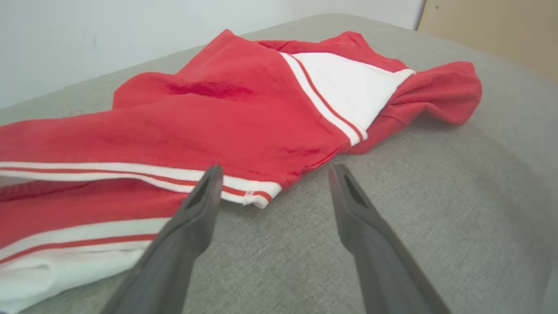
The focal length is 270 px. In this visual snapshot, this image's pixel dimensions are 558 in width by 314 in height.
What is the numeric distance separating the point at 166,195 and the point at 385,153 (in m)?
0.177

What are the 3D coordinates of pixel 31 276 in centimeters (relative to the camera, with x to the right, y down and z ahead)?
(-11.9, 5.8, 11.7)

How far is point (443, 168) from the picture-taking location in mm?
226

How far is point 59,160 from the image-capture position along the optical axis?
0.140 m

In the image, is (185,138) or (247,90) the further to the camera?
(247,90)

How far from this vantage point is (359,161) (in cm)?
21.6

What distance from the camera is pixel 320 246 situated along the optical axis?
16.2cm

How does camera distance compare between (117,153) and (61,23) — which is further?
(61,23)

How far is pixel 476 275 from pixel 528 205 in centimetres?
9.8

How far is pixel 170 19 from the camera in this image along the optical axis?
1.708 feet

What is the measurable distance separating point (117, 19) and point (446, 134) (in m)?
0.542

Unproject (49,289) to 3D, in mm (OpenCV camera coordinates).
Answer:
(-111, 64, 118)

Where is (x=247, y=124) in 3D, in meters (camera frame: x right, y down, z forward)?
(-0.022, -0.023, 0.186)

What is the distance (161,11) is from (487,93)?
21.88 inches

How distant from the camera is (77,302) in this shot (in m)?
0.123

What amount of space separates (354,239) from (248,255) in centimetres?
8.9

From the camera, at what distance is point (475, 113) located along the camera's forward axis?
295 mm

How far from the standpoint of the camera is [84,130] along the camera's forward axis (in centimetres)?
15.2

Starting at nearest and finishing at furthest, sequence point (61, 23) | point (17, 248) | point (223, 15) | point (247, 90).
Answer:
point (17, 248)
point (247, 90)
point (61, 23)
point (223, 15)

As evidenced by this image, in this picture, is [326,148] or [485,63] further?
[485,63]

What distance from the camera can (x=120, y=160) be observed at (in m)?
0.151

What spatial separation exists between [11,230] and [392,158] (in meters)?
0.256

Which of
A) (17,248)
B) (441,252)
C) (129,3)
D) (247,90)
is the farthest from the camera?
(129,3)
